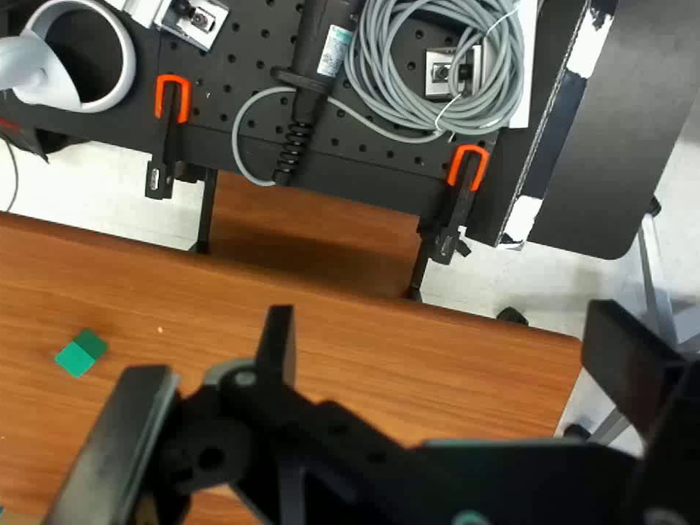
[request] Point <224, 303> or point <695, 323>: which one is nearer the camera?
[reply] Point <224, 303> sits closer.
[request] Is the distance from the camera to point <666, 371> smaller than the distance from the camera to point <11, 308>?
[reply] yes
[request] please estimate depth for point <58, 111>
In inches, please.
[reply] I'd estimate 18.9 in.
[request] What's the camera depth reading for point <195, 319> (inches)?
[reply] I'd say 20.4 in.
[request] Please tell me the depth of point <316, 378> as seen from the camera. In inches, please.
[reply] I'd estimate 21.0 in.
[request] What's the straight distance from point <695, 323> over to point <666, 371> (inches)?
[reply] Straight line: 53.6 in.
